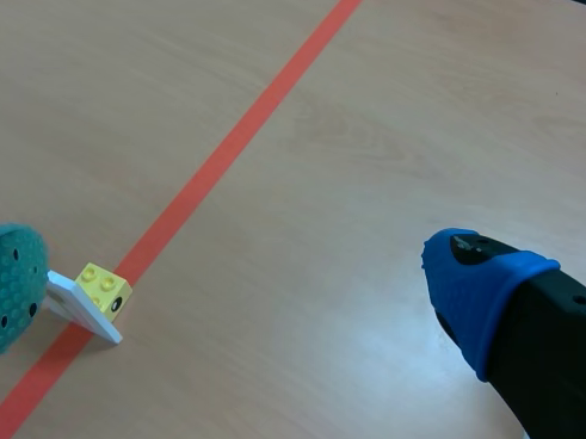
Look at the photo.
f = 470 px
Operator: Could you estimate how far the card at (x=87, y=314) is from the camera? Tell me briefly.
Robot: Estimated at 27.2 cm.
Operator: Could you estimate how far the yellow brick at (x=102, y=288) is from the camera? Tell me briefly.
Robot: Estimated at 31.0 cm.
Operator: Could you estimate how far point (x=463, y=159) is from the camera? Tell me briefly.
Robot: Estimated at 40.3 cm.
